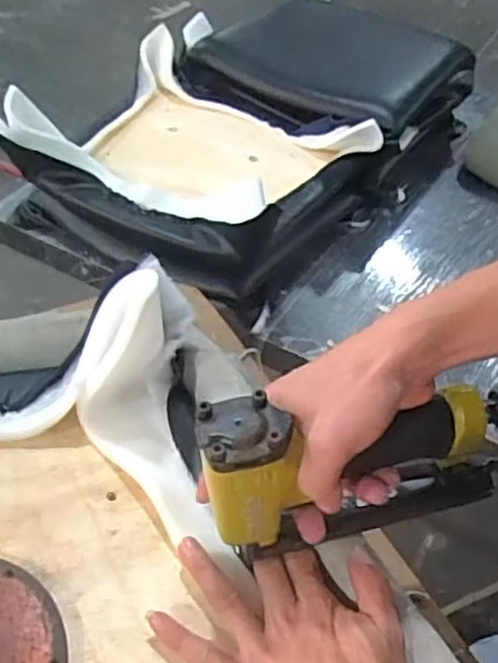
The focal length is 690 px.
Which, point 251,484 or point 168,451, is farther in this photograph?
point 168,451

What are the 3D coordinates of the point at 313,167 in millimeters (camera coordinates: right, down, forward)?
(116, -291, 1259)

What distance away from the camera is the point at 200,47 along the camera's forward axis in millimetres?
1478

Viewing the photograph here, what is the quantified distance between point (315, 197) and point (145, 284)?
2.557 ft

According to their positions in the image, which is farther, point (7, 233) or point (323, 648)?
point (7, 233)

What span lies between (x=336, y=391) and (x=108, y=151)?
943mm

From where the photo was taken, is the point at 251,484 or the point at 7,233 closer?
the point at 251,484

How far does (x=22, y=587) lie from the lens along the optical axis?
42.6cm

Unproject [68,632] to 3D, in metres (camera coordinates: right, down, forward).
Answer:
(-0.112, 0.186, 0.420)

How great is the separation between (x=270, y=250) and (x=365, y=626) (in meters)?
0.810

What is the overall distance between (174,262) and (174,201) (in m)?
0.096

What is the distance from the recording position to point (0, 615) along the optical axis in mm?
412

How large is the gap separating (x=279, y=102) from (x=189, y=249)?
1.330 feet

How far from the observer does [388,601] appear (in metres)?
0.411

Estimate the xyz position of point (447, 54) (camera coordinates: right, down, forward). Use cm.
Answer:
(40.2, -56.0, 144.4)

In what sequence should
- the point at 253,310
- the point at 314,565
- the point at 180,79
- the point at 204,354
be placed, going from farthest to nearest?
the point at 180,79 > the point at 253,310 > the point at 204,354 > the point at 314,565

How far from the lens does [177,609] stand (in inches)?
17.29

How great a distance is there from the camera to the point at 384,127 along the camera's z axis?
4.123 feet

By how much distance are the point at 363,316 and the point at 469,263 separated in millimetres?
289

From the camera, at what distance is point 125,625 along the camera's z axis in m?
0.424

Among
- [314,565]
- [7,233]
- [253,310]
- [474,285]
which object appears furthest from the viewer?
[7,233]

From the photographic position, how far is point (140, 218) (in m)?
1.106

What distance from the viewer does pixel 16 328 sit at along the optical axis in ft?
1.883
